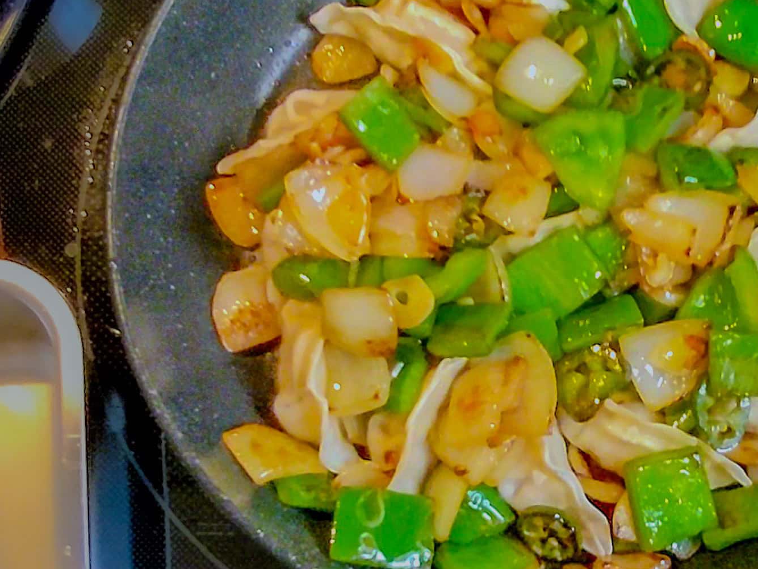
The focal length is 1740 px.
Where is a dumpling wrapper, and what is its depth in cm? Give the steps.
Position in the image: (643, 438)
Opposite edges: (559, 419), (748, 478)
Apparent size = sqrt((748 - 559)**2 + (478 - 419)**2) = 198 px
True size ~ 7.0 cm
Depth = focal length * true size / apparent size = 1740 * 7.0 / 198 = 61.5 cm
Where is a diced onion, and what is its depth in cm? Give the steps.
Position in the image: (666, 360)
Opposite edges: (639, 397), (696, 319)
Apparent size = sqrt((696 - 639)**2 + (397 - 319)**2) = 97 px
True size ~ 3.4 cm
Depth = focal length * true size / apparent size = 1740 * 3.4 / 97 = 61.0 cm
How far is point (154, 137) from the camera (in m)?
0.61
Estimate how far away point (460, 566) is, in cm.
59.9
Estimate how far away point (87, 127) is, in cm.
63.9
